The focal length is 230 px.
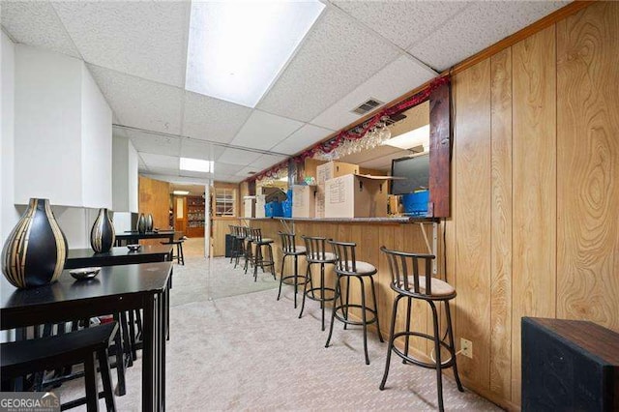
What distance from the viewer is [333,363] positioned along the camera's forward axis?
6.01 feet

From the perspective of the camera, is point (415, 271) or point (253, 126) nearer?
point (415, 271)

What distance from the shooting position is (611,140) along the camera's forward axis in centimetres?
111

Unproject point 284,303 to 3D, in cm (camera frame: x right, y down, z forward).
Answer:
(-33, 131, 308)

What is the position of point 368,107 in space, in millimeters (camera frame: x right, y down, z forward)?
(597, -1001, 2328)

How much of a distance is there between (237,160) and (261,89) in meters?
2.41

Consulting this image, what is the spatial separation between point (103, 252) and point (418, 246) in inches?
105

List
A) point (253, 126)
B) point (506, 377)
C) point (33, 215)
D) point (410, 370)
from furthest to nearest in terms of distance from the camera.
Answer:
point (253, 126)
point (410, 370)
point (506, 377)
point (33, 215)

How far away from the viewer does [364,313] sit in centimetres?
190

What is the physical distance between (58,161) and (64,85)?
541mm

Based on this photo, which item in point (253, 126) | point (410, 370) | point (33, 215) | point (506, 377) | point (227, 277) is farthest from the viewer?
point (227, 277)

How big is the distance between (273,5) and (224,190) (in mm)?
5007

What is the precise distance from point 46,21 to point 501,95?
2.79 m

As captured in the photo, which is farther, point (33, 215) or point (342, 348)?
point (342, 348)

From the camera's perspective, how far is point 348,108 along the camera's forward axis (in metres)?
2.34

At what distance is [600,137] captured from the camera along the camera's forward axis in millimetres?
1142

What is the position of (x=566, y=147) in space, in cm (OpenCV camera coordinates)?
(139, -32, 124)

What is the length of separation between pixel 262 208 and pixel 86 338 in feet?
10.4

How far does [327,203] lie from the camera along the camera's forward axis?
2.57 metres

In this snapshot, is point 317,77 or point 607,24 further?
point 317,77

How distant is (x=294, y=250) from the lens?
9.92 feet

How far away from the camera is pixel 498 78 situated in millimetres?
1498

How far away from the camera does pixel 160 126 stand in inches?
111
